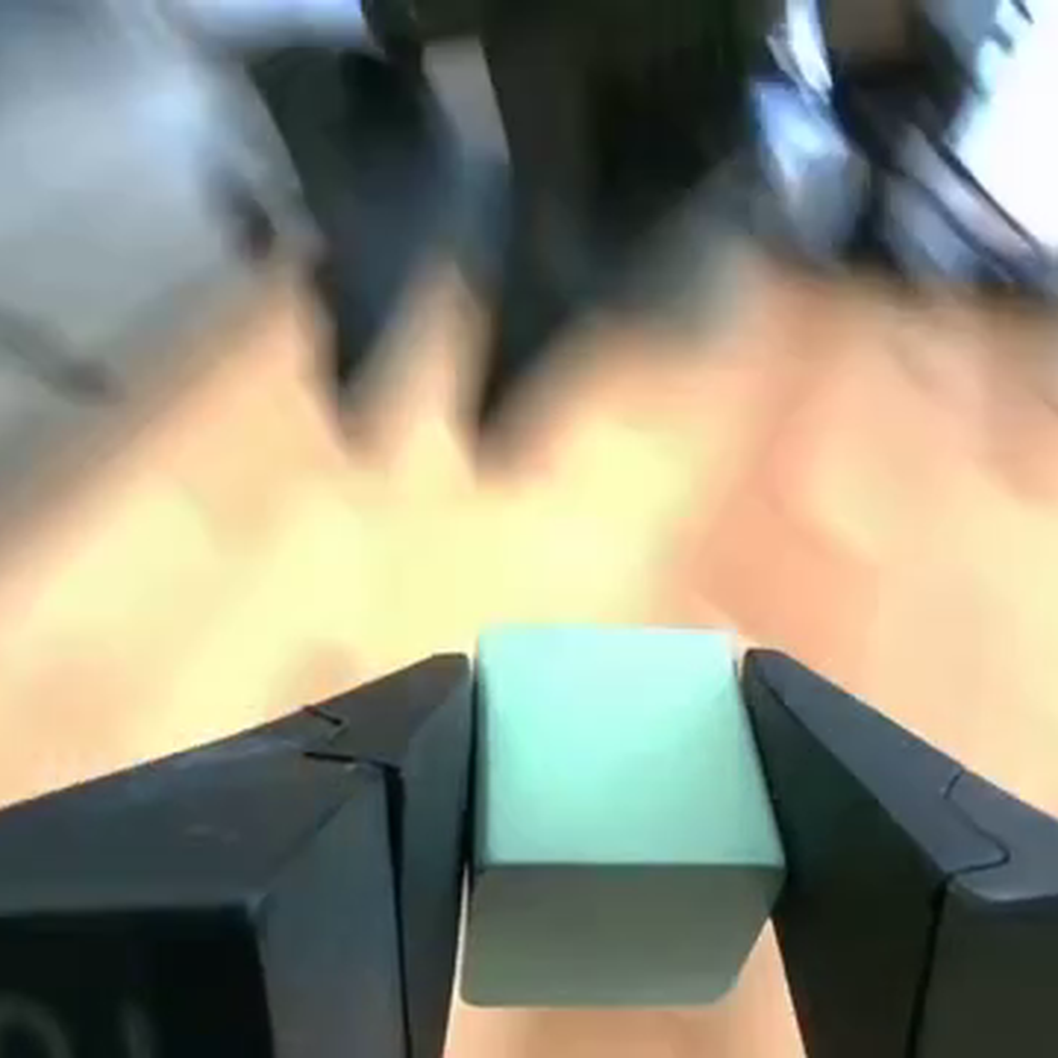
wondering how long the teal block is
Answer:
~4.0 cm
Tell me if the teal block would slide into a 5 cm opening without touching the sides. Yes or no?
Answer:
yes
